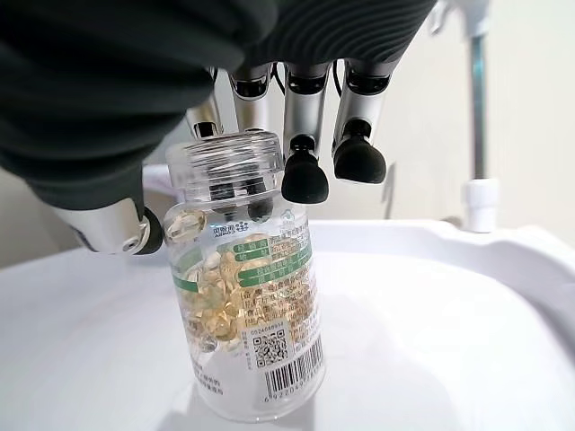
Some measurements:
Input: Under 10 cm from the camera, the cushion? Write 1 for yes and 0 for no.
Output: not found
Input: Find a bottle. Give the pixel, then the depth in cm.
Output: (x=247, y=286), 8.6 cm
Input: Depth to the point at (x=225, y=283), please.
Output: approximately 8.6 cm
